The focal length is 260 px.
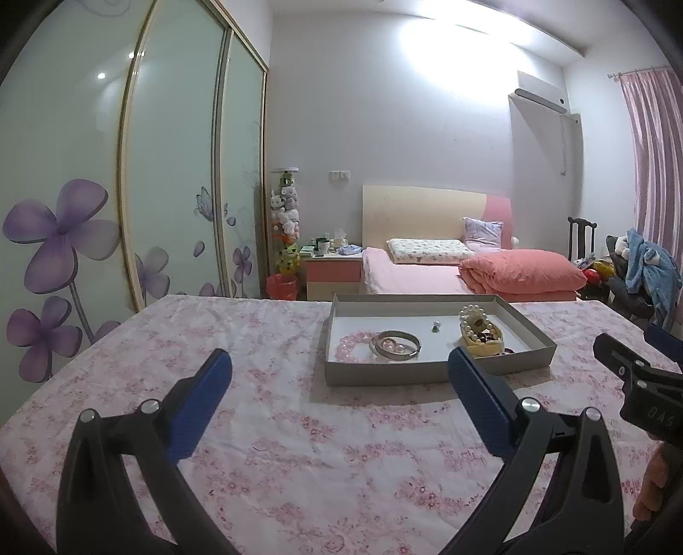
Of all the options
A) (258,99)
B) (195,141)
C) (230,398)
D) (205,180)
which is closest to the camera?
(230,398)

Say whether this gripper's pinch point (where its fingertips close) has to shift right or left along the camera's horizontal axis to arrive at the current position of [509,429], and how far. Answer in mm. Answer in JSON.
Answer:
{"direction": "right", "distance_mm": 50}

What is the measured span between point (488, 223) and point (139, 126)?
2.56 metres

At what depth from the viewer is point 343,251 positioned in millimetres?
2096

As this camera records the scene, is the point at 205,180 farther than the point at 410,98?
No

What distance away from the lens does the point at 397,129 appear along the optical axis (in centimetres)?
201.3

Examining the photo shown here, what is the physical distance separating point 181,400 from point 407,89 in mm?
2618

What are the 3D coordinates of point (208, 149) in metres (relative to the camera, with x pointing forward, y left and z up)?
(1.260, 0.771, 0.754)

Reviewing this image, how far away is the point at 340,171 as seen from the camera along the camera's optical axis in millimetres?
2150

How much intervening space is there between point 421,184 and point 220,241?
171.7 cm

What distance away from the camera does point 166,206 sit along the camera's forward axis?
0.96 metres

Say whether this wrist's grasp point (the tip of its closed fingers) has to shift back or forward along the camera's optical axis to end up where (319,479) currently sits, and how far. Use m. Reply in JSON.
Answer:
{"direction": "forward", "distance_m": 0.036}

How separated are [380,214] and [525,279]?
136.5cm

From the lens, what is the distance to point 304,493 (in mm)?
152

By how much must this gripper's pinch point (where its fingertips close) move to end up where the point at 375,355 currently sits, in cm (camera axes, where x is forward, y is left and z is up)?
(21.0, -4.7, -6.8)

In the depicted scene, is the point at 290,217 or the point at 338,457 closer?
the point at 338,457

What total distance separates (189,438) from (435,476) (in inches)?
7.71

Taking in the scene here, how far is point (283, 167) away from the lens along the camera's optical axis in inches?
84.55

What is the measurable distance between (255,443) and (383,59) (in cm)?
276.4

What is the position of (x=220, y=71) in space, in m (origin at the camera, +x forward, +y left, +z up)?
(1.128, 0.759, 1.302)

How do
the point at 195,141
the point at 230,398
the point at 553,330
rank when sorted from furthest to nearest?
the point at 195,141
the point at 553,330
the point at 230,398

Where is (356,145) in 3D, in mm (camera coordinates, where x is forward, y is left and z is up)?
(2077, -134, 1156)

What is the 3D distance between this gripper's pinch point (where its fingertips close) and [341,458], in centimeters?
13.4

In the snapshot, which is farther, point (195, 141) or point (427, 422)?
point (195, 141)

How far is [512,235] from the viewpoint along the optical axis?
221.9cm

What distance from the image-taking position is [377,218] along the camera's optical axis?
219.3 centimetres

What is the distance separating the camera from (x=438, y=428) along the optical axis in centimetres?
21.5
